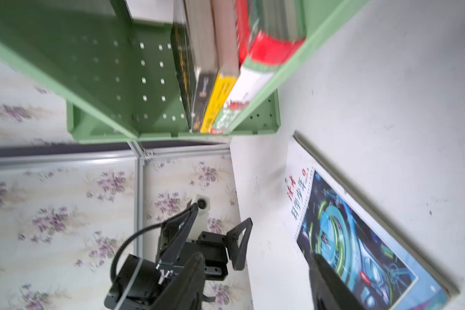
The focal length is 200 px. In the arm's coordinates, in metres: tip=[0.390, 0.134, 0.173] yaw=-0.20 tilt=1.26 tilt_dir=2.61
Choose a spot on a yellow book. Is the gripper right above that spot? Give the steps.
Yellow book: pixel (224, 82)
Going straight down, the gripper lands at: (457, 211)
Offset right in the image ≈ -0.060 m
Offset up in the image ≈ 0.089 m
Image right, in the arm's axes = (cos(yaw), sin(yaw)) = (cos(-0.20), sin(-0.20)) = (0.980, -0.199)
Image up, in the arm's axes = (-sin(yaw), cos(yaw)) = (0.199, 0.980)
Move = offset right * image right + offset up * image up = -0.060 * (0.980, -0.199) + 0.089 * (0.199, 0.980) = (-0.041, 0.099) m
New position = tip + move = (0.390, 0.134) + (-0.041, 0.099) = (0.349, 0.233) m
Distance to move = sqrt((-0.041)^2 + 0.099^2) = 0.107 m
Lined up (within 0.02 m)? 0.107 >= 0.02, so no
